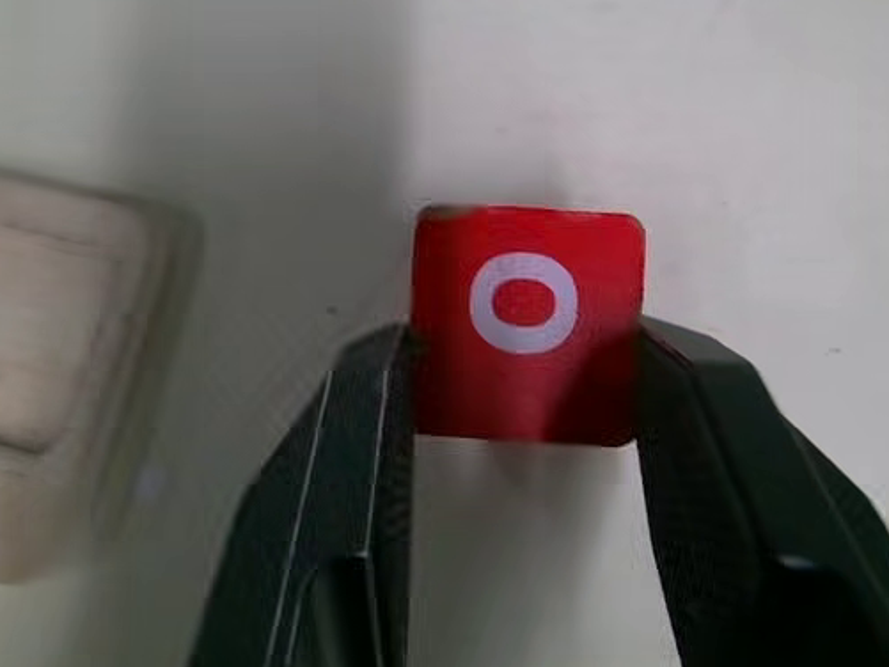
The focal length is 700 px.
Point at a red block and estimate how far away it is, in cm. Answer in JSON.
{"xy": [527, 295], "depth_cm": 9.3}
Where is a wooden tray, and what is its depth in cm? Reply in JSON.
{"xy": [11, 290], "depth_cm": 13.2}
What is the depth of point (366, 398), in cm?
7.3
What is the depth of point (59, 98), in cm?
14.4
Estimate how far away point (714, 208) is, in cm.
13.8
